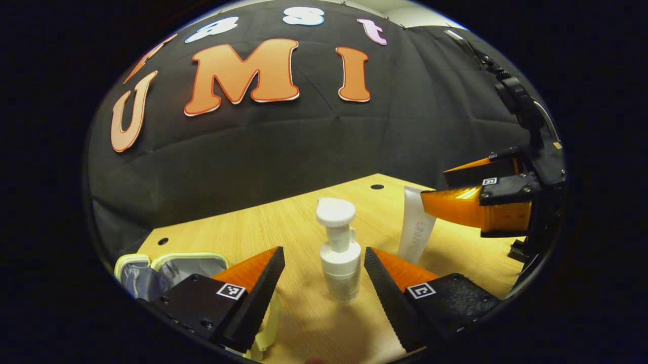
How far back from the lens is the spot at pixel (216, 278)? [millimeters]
75 millimeters
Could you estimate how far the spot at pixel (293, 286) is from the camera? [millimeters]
263 millimeters
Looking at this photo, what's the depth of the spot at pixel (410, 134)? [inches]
29.1 inches
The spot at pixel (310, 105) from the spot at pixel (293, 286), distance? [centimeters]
61.7 centimeters
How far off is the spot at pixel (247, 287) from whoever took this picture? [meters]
0.073 meters
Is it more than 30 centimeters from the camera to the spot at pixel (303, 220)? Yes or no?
Yes
